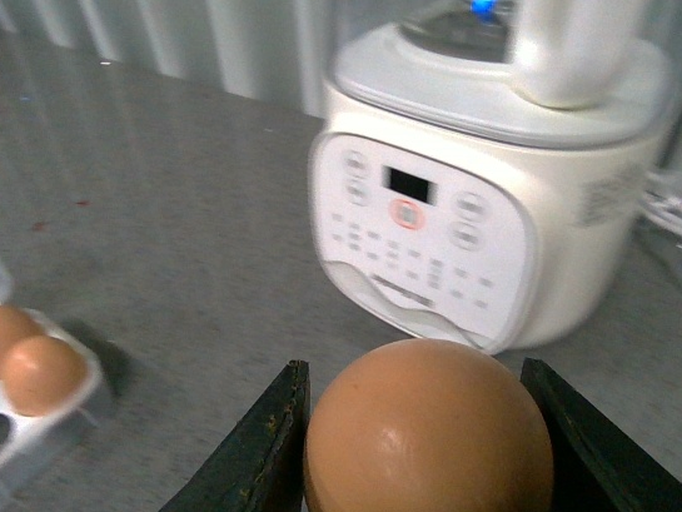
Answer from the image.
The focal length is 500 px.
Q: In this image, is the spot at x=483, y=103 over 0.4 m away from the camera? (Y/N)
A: N
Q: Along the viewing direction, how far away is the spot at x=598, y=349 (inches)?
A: 13.4 in
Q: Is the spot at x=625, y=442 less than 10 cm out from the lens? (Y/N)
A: Y
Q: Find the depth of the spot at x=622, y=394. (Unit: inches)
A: 12.3 in
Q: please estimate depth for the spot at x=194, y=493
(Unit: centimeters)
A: 6.5 cm
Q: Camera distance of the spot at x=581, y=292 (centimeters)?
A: 28.6 cm
